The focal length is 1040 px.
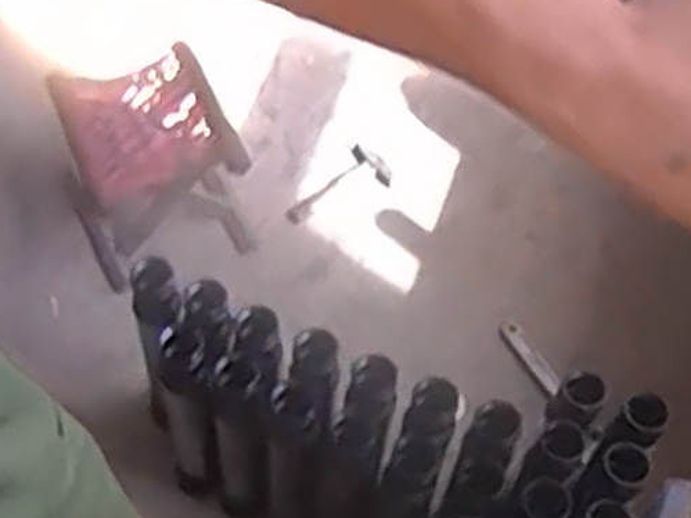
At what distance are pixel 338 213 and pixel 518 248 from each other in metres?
0.326

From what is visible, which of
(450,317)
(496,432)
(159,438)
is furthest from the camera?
(450,317)

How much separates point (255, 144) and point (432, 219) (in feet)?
1.213

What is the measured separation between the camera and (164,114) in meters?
1.677

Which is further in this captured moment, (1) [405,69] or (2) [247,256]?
(1) [405,69]

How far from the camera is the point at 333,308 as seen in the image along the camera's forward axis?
5.655 feet

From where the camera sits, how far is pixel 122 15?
88.28 inches

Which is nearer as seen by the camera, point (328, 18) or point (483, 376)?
point (328, 18)

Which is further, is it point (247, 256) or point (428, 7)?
point (247, 256)

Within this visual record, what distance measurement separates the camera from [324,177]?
6.325 ft

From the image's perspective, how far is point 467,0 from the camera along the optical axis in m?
0.350

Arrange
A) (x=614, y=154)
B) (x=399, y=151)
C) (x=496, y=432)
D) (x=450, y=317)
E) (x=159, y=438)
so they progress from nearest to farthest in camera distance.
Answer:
(x=614, y=154) < (x=496, y=432) < (x=159, y=438) < (x=450, y=317) < (x=399, y=151)

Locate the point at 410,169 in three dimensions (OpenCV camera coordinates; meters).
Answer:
(0.118, -0.161, 1.915)

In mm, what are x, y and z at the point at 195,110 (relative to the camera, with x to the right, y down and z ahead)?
(-239, -236, 1672)

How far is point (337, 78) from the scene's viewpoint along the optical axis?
214.9 cm

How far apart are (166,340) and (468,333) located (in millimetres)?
643

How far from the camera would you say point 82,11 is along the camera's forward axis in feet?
7.364

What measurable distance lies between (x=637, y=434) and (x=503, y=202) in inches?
28.58

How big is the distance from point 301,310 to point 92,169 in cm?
40.3

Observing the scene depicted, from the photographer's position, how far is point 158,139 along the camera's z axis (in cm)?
166.1

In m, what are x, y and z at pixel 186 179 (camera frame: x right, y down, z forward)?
(-0.248, -0.123, 1.623)

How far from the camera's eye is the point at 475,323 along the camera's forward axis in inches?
68.33

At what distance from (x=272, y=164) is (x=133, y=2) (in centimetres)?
58.1
